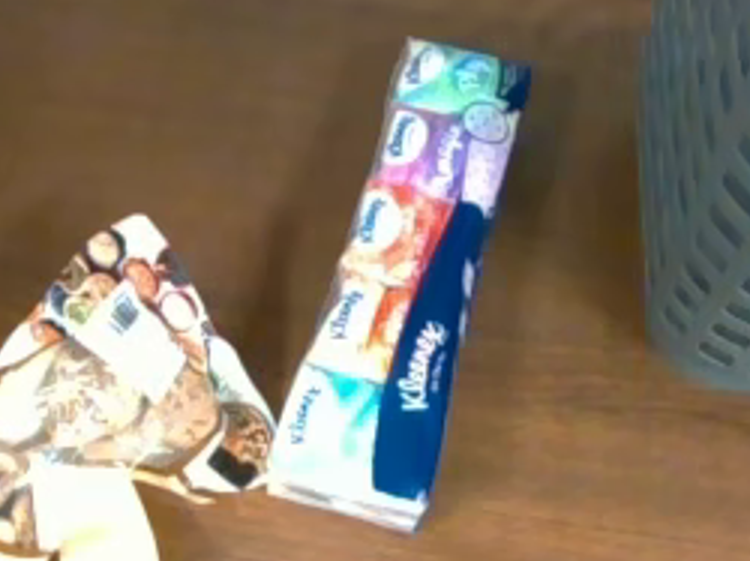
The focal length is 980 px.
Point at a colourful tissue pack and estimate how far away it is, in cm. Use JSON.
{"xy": [364, 412], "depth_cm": 44.0}
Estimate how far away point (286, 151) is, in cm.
58.2
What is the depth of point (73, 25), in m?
0.63
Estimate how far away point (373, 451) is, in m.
0.43
